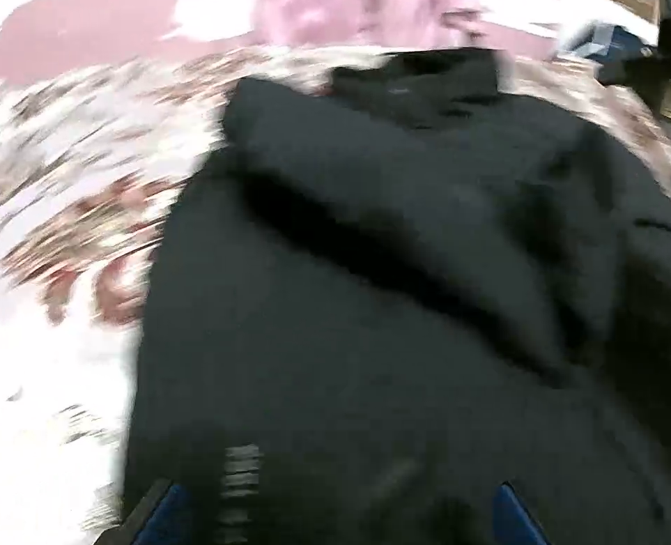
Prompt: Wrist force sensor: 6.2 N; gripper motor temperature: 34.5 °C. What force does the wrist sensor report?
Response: 6.2 N

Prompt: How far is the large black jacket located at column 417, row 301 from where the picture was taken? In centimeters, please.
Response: 21.6 cm from the camera.

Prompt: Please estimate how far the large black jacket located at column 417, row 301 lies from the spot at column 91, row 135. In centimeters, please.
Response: I'd say 40.6 cm.

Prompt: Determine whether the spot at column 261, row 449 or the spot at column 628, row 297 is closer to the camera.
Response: Closer: the spot at column 261, row 449

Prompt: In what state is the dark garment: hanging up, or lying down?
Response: Lying down, partly folded over

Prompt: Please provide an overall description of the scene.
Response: A dark garment lies spread over a pale fabric surface decorated with a reddish-brown pattern, and one part of it is folded across the rest. Pink material is visible in the background, and two blue-tipped gripper fingers appear at the bottom edge. The image is somewhat blurred.

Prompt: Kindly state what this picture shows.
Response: The picture shows a black garment laid on a light patterned fabric, viewed from above a gripper with blue tips.

